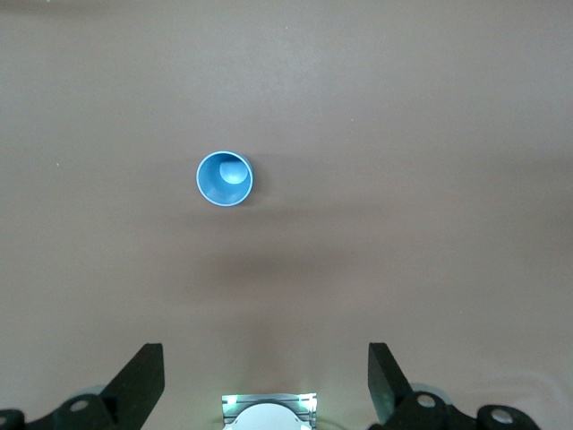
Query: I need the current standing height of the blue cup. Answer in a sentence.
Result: It stands 84 millimetres high.
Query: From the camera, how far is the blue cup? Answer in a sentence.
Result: It's 585 millimetres away.
